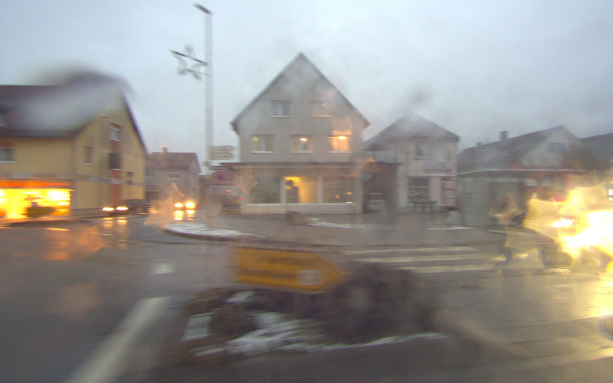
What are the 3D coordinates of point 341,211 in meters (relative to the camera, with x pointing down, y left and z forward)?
(1.41, -2.66, 25.72)

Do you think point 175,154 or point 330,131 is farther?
point 175,154

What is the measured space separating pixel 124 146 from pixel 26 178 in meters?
9.43

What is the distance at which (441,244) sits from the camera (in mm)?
9063

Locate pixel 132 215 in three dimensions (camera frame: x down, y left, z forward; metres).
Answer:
(1.59, 13.21, 23.55)

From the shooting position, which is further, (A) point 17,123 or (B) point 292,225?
(A) point 17,123

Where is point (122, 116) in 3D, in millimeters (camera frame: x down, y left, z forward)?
(-7710, 19300, 32595)

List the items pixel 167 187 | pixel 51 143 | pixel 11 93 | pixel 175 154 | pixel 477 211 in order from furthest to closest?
1. pixel 175 154
2. pixel 167 187
3. pixel 11 93
4. pixel 51 143
5. pixel 477 211

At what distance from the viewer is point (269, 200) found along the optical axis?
25.5 m

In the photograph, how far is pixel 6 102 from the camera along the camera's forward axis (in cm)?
2590

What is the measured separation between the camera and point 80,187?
1013 inches

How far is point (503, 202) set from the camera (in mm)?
14212

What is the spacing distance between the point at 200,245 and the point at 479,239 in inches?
331

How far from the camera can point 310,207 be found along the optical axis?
84.0 feet

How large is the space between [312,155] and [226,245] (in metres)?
17.4

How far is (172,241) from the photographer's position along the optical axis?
31.1ft

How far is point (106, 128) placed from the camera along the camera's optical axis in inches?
1157

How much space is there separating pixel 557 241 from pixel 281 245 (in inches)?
294

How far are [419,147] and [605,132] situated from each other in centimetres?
3054

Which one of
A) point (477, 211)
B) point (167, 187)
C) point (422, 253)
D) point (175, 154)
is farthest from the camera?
point (175, 154)

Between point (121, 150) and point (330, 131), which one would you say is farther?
point (121, 150)

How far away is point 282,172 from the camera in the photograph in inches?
1004

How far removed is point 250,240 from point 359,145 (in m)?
18.1
